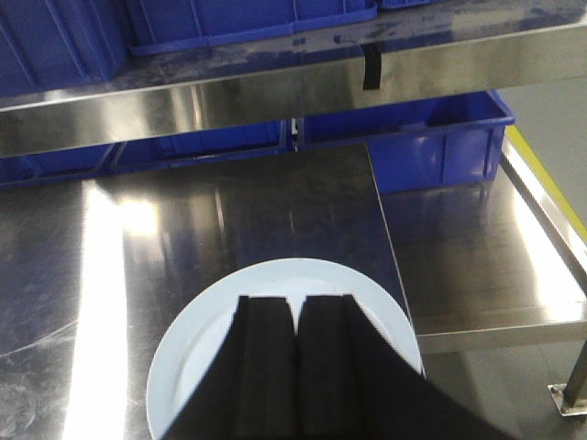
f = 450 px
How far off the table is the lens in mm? about 293mm
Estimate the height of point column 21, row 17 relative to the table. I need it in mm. about 179mm
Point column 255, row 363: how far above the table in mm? about 216mm
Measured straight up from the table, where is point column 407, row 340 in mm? about 15mm
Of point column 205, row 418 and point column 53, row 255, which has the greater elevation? point column 205, row 418
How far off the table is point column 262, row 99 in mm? about 73mm
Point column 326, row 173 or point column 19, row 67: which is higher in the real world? point column 19, row 67
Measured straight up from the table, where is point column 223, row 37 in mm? about 92mm
